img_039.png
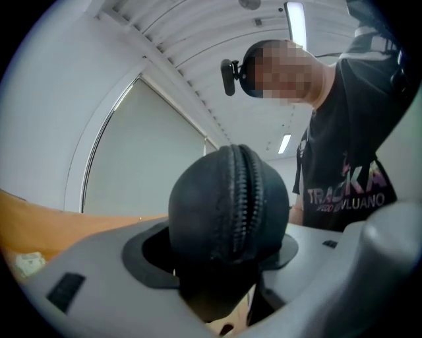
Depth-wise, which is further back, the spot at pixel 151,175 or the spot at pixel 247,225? The spot at pixel 151,175.
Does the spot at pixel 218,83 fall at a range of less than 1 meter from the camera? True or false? False.
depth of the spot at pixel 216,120 That's 2.32 meters.
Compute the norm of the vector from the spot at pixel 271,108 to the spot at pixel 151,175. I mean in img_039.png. About 2.58 meters.
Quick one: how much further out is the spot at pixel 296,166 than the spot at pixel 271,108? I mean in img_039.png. It's 1.60 meters farther away.
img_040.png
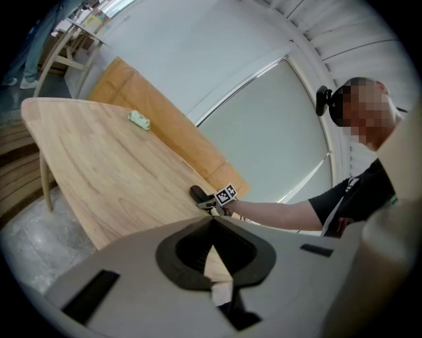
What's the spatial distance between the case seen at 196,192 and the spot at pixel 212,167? 0.40 meters or so.
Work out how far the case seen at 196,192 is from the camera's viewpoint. 0.50 meters from the camera.
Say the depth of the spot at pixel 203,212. It's 0.49 meters away.
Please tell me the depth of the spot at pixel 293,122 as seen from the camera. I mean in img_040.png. Maybe 1.00 meters.
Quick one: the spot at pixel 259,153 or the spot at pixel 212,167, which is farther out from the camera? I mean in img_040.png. The spot at pixel 259,153, by depth.
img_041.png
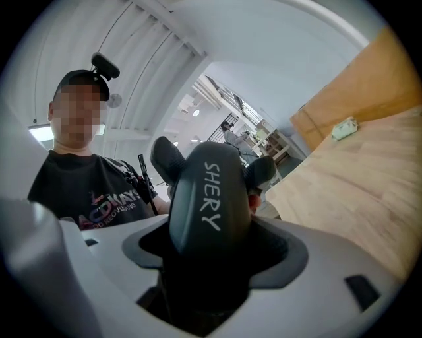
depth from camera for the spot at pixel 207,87 4.16 meters from the camera.
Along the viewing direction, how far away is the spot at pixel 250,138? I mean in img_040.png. Estimated at 1.03 meters.
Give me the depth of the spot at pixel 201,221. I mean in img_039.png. Depth: 0.07 meters.
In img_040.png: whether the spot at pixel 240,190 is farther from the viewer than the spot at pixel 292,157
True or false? False.
